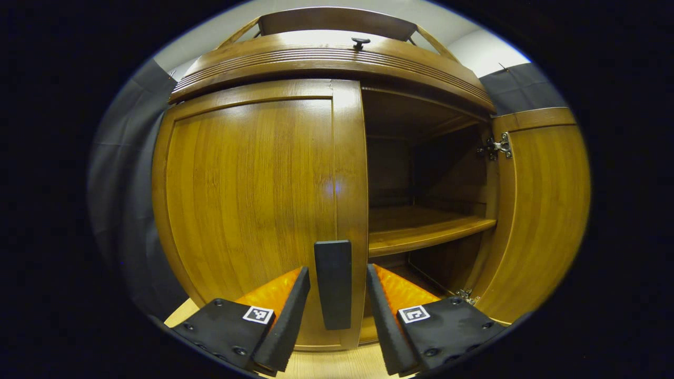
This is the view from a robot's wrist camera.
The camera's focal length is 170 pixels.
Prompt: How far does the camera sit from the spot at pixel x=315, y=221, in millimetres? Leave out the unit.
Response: 169

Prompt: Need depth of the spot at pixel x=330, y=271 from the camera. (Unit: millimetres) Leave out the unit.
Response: 143

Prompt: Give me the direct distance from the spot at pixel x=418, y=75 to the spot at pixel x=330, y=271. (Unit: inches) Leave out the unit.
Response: 12.0

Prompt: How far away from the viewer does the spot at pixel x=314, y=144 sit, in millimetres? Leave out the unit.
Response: 162

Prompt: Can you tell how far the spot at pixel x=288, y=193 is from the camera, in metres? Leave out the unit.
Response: 0.162

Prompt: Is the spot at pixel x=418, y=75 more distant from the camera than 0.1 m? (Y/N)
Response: Y

